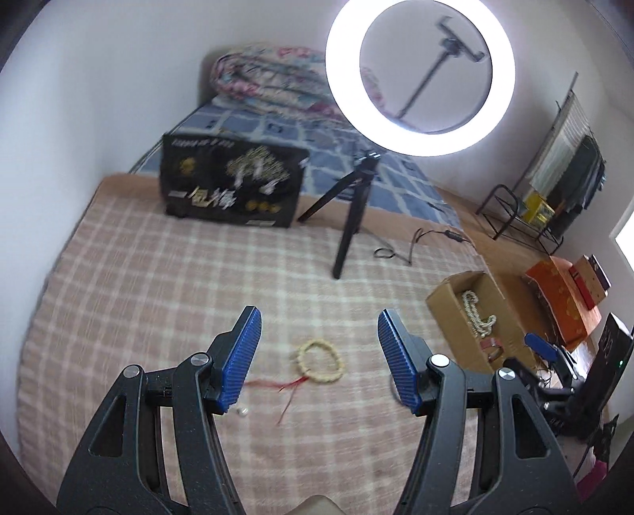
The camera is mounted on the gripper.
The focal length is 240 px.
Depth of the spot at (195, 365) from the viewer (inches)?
In camera coordinates, the spot at (195, 365) has a depth of 2.7 inches.
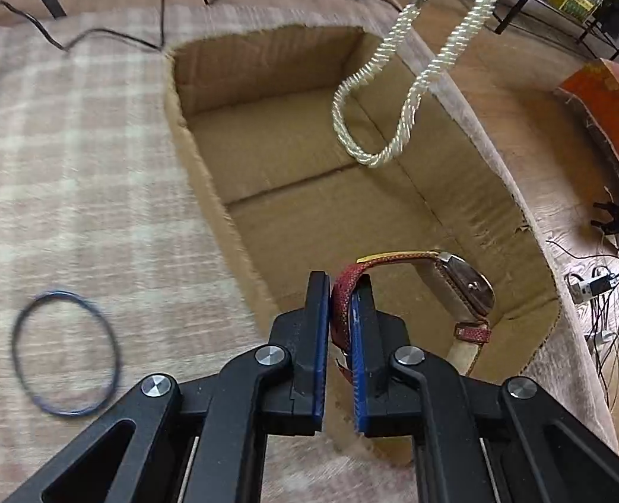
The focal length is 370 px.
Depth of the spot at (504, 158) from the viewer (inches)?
In camera coordinates, the spot at (504, 158) has a depth of 35.2 inches.
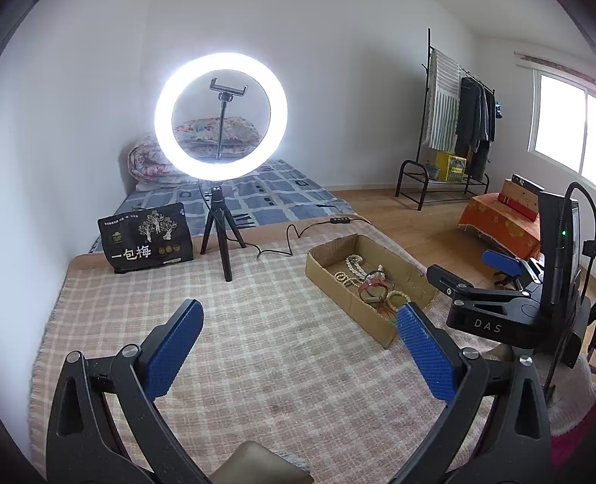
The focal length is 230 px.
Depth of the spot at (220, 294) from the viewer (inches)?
In camera coordinates, the spot at (220, 294) has a depth of 18.0 inches.
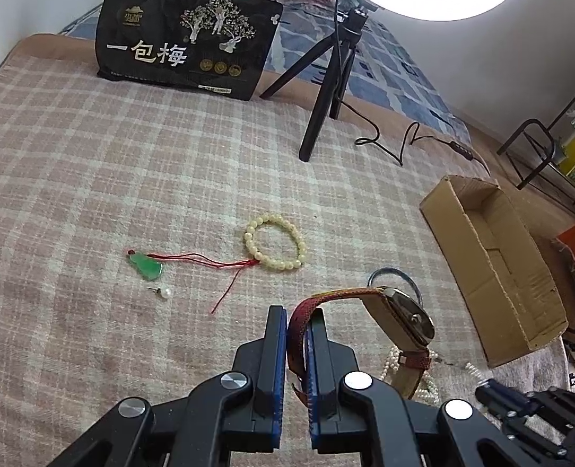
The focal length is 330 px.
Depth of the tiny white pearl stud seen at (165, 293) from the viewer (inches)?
In camera coordinates, the tiny white pearl stud seen at (165, 293) has a depth of 9.5 inches.
